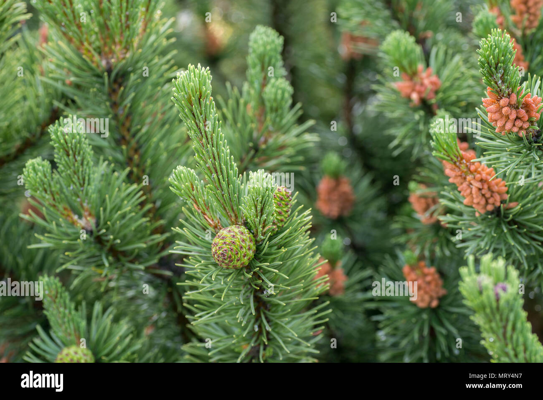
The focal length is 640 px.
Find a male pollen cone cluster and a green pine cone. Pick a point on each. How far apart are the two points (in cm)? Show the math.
Male pollen cone cluster: pixel (477, 183), depth ≈ 36.1 cm
Green pine cone: pixel (233, 246), depth ≈ 32.8 cm
Offset across the image ≈ 13.9 cm
Depth offset = 36.1 - 32.8 = 3.3 cm
Straight-line distance = sqrt(offset across the image^2 + depth offset^2) = sqrt(13.9^2 + 3.3^2) = 14.3 cm
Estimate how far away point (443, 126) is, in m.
0.361
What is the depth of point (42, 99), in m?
0.458
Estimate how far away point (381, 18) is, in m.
0.488
